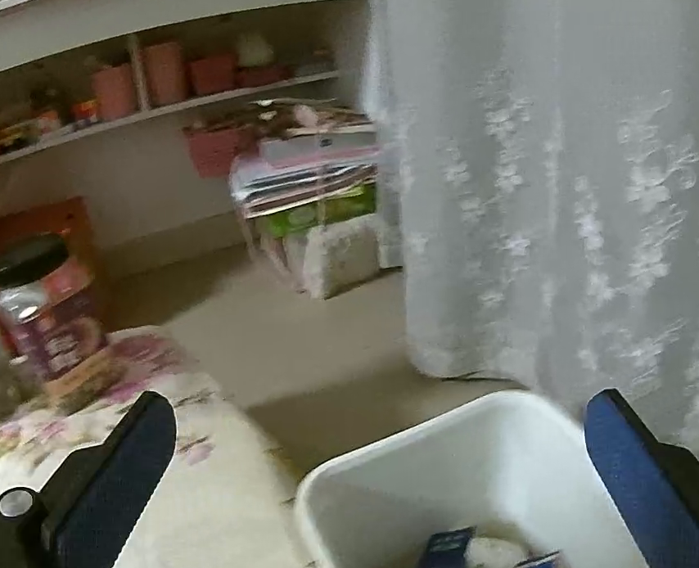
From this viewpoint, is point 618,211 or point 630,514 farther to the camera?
point 618,211

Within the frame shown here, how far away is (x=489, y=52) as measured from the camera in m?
0.539

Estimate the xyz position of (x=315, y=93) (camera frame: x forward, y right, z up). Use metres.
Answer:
(1.222, -0.091, 0.483)

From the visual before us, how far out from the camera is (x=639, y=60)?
0.337 metres

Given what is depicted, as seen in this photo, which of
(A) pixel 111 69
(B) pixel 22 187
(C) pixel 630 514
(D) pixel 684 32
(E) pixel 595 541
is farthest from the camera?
(B) pixel 22 187

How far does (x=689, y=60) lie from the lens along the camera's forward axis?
308 millimetres

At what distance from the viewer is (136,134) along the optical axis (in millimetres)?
1203

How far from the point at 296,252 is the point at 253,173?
19.9cm

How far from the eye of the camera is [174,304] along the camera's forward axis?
118.5 cm

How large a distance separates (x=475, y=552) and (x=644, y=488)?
44.2 cm

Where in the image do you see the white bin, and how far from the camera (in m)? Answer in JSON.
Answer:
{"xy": [515, 444], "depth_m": 0.430}

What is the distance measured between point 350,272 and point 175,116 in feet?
2.074

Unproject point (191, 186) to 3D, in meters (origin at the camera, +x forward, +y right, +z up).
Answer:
(1.325, -0.438, 0.264)

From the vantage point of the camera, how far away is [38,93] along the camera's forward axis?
96.9 cm

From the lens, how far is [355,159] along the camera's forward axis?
3.426 feet

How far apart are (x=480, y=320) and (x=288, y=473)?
42.9 centimetres

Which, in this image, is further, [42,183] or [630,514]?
[42,183]

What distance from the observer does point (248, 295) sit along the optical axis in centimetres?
117.6
